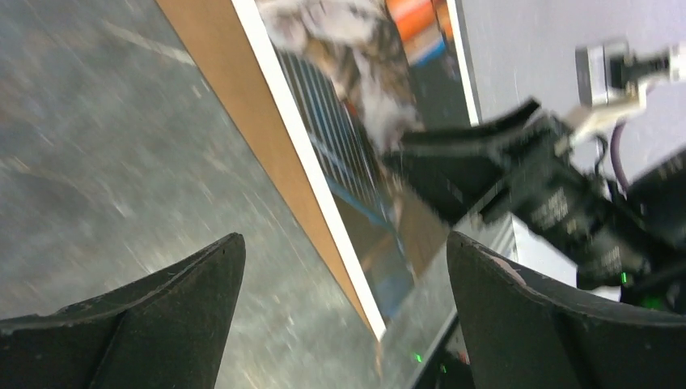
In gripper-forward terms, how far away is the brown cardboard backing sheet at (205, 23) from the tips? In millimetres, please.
125 millimetres
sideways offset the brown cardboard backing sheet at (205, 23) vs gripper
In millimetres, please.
left by 80 millimetres
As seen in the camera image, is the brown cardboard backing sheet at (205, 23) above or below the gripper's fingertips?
above
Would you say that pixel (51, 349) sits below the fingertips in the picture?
yes
